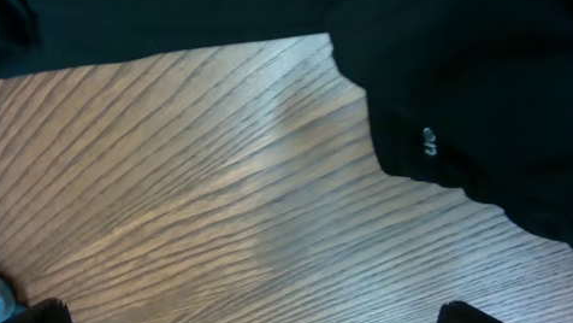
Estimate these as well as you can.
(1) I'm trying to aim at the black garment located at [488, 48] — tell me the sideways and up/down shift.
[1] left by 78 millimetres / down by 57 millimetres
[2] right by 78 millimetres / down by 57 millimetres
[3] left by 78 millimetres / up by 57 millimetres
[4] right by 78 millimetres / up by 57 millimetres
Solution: 4
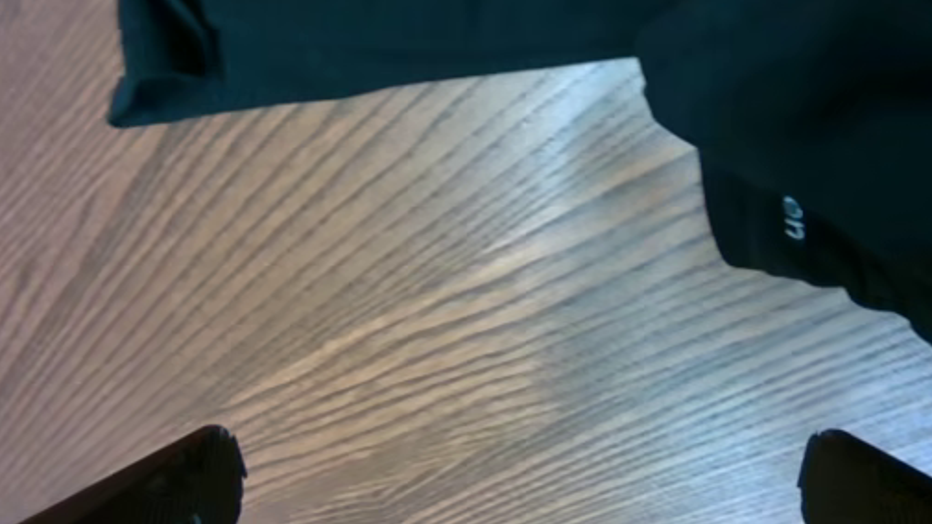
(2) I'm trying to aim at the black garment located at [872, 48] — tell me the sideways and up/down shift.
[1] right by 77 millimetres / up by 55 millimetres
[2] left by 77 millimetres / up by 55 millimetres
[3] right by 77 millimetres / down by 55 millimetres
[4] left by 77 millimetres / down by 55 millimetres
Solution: 1
